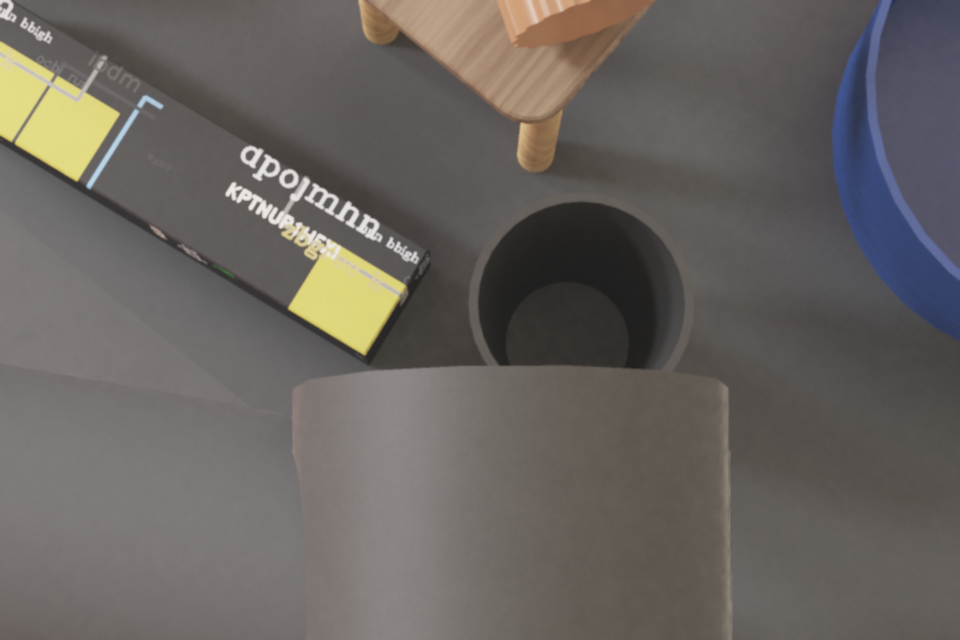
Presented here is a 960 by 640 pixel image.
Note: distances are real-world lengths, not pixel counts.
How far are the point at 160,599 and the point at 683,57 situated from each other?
0.560m

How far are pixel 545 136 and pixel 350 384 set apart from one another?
1.571ft

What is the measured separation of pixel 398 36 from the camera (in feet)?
3.087

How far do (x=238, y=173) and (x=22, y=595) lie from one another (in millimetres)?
476

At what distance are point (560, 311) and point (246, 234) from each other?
12.1 cm

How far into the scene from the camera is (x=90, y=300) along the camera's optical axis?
92.8 centimetres

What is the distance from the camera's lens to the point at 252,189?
0.894 m

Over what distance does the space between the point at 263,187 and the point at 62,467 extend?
470 mm

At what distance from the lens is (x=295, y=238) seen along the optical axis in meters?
0.892

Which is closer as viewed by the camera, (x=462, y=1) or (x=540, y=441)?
(x=540, y=441)

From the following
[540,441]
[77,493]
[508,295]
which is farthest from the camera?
[508,295]

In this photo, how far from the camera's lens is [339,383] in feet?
1.312

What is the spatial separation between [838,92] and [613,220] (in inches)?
5.76

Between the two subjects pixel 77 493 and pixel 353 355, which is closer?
pixel 77 493

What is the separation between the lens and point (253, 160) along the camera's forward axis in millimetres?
895

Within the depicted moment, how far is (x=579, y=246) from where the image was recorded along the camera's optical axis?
34.41 inches

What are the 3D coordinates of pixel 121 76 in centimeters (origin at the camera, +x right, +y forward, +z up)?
(-12.9, 89.9, 8.7)

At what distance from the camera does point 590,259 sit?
889 millimetres

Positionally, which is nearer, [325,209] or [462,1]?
[462,1]

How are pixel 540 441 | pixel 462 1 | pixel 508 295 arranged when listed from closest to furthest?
pixel 540 441 → pixel 462 1 → pixel 508 295

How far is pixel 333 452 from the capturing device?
0.400 metres

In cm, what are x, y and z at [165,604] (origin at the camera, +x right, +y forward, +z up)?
(-5.2, 41.5, -4.7)

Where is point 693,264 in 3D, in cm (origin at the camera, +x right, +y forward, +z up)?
(7.9, 93.1, 2.1)
